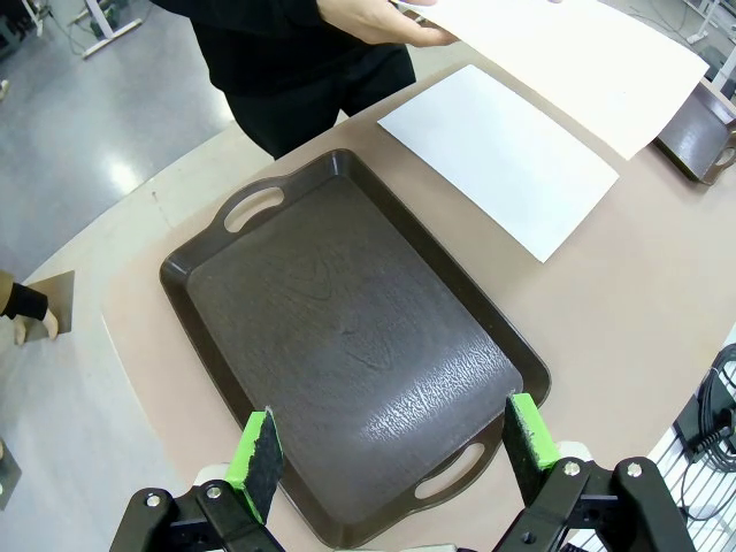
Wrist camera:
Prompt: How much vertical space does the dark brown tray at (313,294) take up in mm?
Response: 22

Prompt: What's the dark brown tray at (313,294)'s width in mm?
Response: 256

